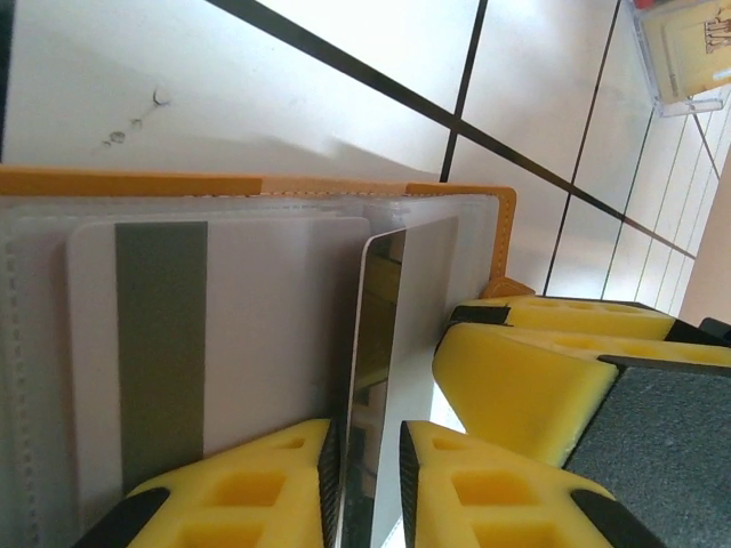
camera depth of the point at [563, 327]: 128 mm
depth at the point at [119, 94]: 64 mm
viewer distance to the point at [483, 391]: 103 mm
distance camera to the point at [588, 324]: 128 mm
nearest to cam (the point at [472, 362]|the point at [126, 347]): the point at [126, 347]
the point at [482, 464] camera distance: 71 mm
